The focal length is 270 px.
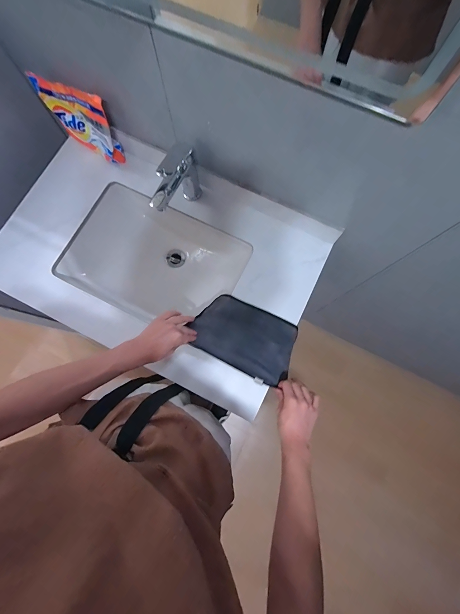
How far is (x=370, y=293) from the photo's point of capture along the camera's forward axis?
1.21 m

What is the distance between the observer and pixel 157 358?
0.56 metres

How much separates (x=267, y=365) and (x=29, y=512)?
1.559 ft

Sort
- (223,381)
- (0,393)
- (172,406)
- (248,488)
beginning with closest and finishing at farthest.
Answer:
(0,393), (172,406), (223,381), (248,488)

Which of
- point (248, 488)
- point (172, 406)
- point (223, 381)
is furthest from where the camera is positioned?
point (248, 488)

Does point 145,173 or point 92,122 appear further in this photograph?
point 145,173

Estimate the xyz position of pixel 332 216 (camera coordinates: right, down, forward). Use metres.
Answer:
(0.243, -0.213, 0.648)

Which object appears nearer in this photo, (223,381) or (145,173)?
(223,381)

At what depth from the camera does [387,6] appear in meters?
0.67

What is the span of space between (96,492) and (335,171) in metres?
0.67

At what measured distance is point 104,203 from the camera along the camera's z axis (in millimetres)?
739

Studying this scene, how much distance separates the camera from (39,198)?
0.72 meters

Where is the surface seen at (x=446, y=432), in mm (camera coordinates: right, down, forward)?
(1295, 750, 1646)

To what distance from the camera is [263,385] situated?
2.069 feet

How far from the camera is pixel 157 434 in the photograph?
1.437 ft

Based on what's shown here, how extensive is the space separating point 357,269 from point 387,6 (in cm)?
63.4

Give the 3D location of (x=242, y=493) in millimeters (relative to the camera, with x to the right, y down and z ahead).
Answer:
(54, 842, 1241)

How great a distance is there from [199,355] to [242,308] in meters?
0.15

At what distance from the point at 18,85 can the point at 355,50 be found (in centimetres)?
87.7

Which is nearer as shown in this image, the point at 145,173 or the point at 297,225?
the point at 297,225

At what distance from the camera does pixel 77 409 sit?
48.5 centimetres

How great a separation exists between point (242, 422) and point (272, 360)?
921mm

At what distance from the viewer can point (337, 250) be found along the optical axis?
69.1 centimetres
